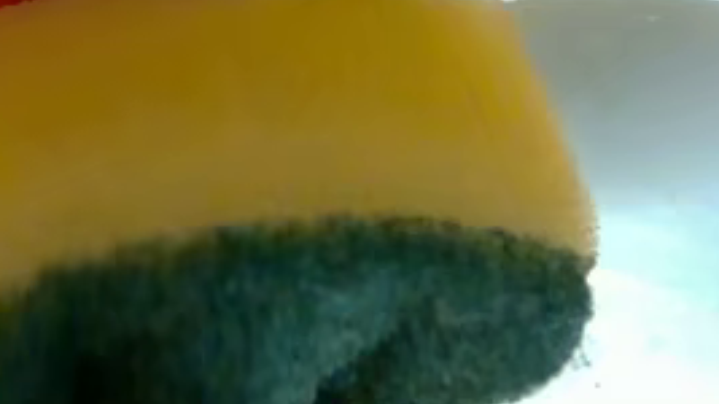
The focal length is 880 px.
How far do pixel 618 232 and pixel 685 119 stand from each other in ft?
0.05

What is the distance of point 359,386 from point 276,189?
0.077 feet

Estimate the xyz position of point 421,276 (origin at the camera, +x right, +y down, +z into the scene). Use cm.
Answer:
(0.5, 0.6, 7.4)

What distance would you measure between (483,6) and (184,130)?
0.122ft

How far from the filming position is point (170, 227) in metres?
0.07

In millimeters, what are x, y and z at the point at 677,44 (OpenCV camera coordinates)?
(35, -18, 103)

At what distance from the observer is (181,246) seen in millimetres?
66

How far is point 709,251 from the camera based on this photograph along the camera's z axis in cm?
11.9

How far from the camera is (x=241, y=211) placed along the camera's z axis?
0.07 meters

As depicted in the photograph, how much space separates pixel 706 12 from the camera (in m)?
0.10

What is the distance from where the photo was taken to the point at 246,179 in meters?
0.07

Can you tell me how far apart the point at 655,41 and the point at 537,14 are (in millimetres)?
16

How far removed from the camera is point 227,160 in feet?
0.22

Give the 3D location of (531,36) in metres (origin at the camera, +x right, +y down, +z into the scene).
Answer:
(0.018, -0.018, 0.095)

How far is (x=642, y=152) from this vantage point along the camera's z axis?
0.11 m

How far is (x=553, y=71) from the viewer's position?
98 mm
